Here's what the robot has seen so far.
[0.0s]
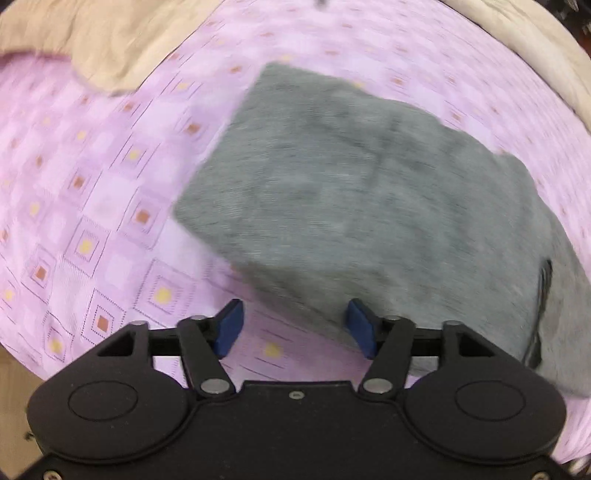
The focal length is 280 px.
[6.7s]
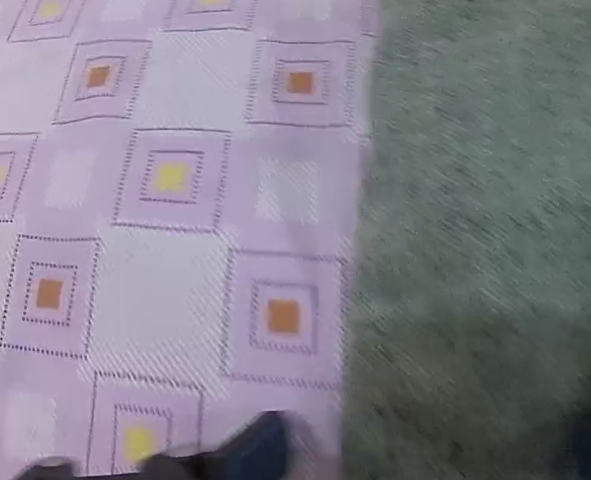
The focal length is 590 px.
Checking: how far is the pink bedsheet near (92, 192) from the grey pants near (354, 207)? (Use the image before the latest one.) 0.210 m
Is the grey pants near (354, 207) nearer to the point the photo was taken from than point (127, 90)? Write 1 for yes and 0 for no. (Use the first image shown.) 1
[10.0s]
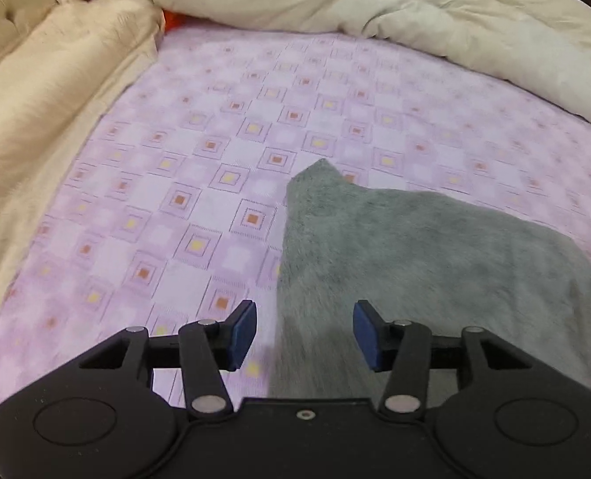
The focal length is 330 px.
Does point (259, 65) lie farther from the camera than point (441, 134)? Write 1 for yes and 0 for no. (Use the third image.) 1
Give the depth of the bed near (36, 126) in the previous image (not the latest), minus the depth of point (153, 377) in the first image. 0.142 m
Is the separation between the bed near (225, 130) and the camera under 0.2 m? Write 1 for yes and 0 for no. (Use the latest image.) 0
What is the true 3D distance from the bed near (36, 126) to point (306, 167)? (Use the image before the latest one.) 0.103 m
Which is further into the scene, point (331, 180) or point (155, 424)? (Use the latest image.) Point (331, 180)
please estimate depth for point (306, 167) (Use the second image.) 0.189 m
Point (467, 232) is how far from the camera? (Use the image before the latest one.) 0.164 m
